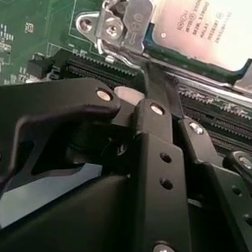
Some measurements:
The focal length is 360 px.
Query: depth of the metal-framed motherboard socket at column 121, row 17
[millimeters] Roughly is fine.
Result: 142 millimetres
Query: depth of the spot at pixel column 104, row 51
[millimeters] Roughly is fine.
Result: 154 millimetres
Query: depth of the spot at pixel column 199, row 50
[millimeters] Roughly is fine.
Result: 140 millimetres
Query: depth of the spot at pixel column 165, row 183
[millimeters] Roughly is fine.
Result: 89 millimetres
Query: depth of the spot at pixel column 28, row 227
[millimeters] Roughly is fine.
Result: 68 millimetres
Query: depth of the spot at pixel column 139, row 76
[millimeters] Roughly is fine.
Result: 153 millimetres
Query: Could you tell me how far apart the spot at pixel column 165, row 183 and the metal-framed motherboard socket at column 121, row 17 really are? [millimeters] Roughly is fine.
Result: 80 millimetres
